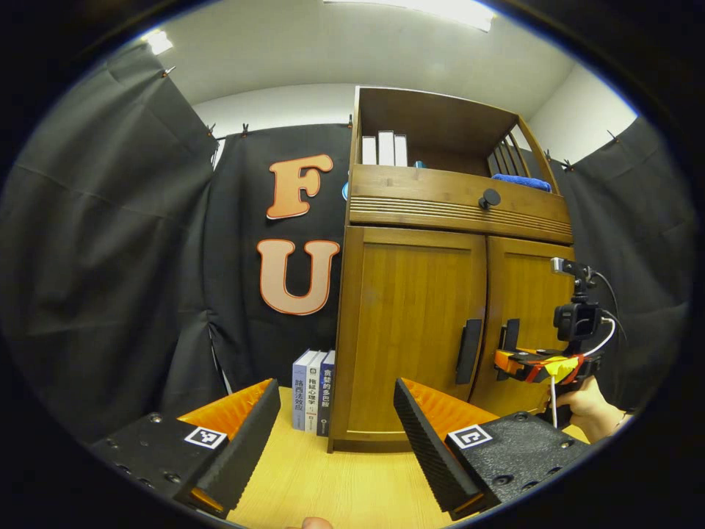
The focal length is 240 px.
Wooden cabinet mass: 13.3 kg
Input: Does pixel [338, 378] fall at a range of less than 0.3 m from the camera? (Y/N)
Output: N
Input: Please identify which of pixel [314, 328] and pixel [526, 281] is nearest the camera.
Output: Pretty sure it's pixel [526, 281].
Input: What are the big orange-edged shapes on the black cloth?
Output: They're the cut-out letters F and U.
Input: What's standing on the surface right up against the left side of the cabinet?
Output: It's a few upright books with Chinese text on their spines.
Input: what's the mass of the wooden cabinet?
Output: The wooden cabinet's mass is 13.3 kg.
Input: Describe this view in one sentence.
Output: A fisheye view past two gripper jaws shows a wooden cabinet on a light wood surface, with black curtains around it, books beside it, and a hand holding another gripper device near its right door.
